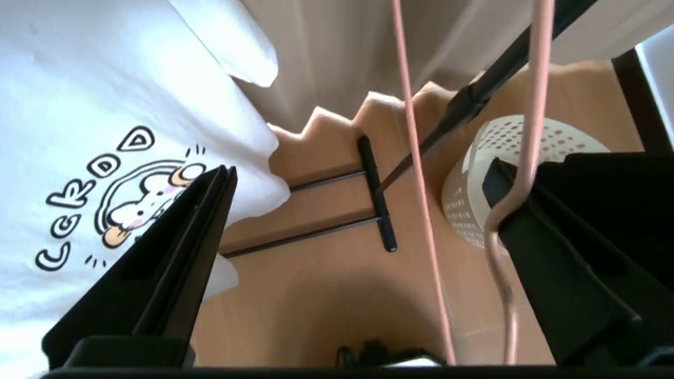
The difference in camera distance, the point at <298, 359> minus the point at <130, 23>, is 80.4 centimetres.
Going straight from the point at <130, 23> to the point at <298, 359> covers 105.2 centimetres.
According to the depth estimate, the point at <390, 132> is 122.0 centimetres from the camera.
